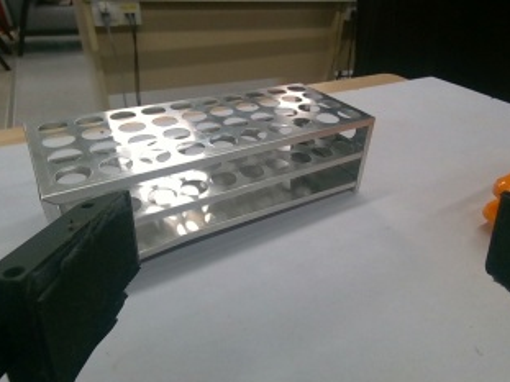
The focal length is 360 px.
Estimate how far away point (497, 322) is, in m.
0.22
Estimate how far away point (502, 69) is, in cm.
116.5
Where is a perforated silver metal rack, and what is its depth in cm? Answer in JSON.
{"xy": [218, 159], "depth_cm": 23.0}
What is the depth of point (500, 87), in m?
1.18
